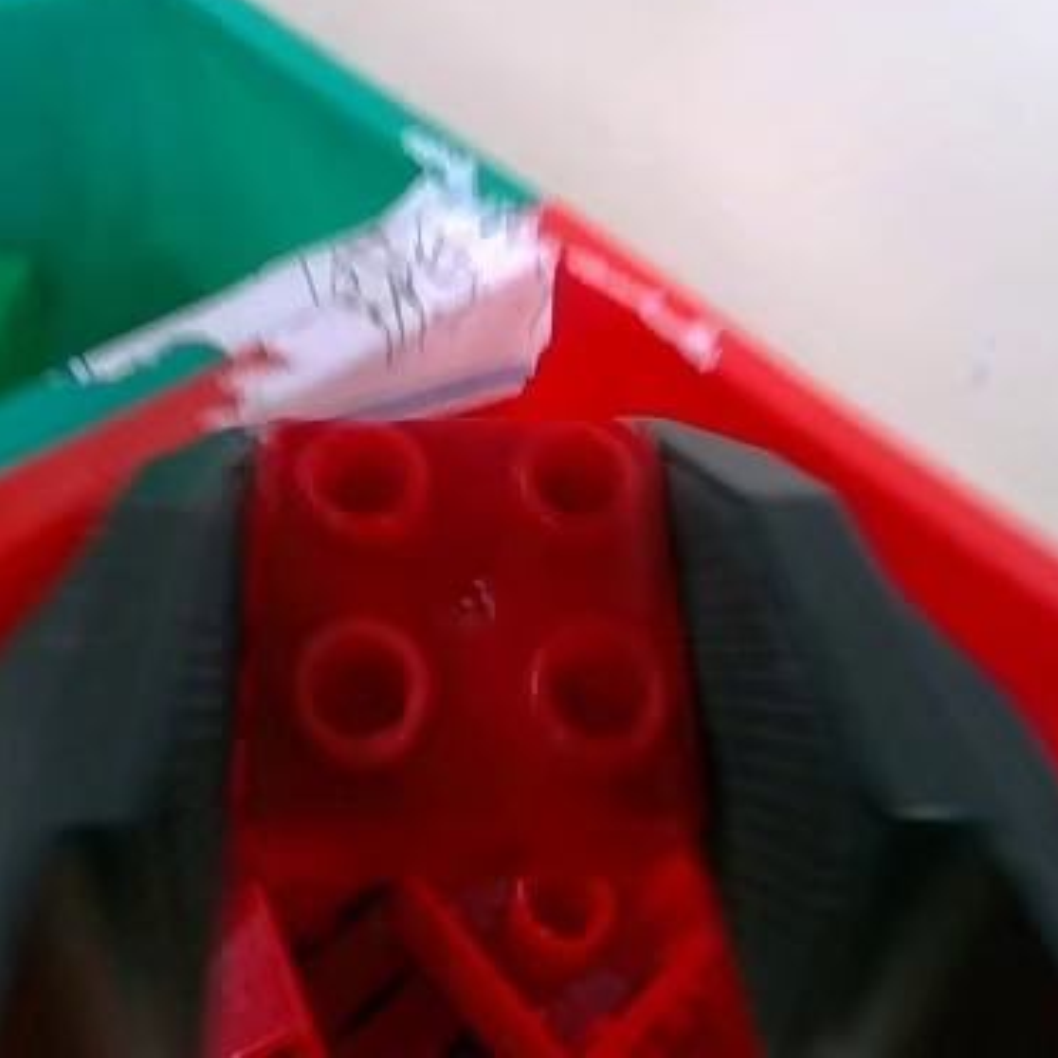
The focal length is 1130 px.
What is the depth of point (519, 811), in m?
0.07
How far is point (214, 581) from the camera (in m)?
0.07
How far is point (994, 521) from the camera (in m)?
0.14
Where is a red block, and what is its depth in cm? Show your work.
Position in the image: (470, 701)
Edge pixels: (457, 422), (472, 869)
Apparent size = √((472 - 457)² + (869 - 422)²) = 447 px
Real size ≈ 3.2 cm
Distance from the camera = focal length × real size / apparent size = 1130 × 3.2 / 447 = 8.1 cm
